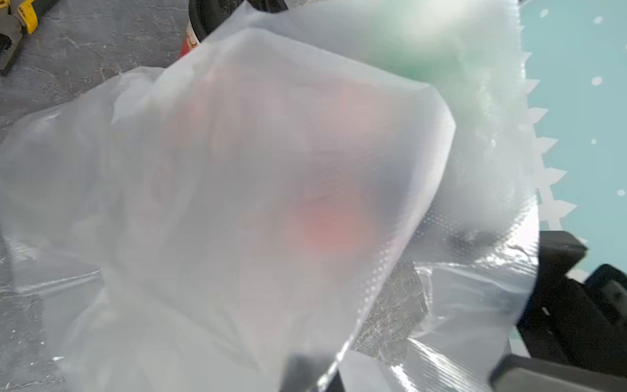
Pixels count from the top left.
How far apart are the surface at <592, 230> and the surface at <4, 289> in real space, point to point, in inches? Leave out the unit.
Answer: 32.2
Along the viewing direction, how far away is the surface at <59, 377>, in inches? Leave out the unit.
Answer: 11.2
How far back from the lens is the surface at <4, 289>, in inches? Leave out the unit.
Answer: 10.9
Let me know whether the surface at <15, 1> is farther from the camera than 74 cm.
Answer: Nope
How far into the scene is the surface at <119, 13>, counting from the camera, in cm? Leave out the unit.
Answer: 37.9
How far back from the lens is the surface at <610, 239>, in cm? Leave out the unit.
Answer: 59.1
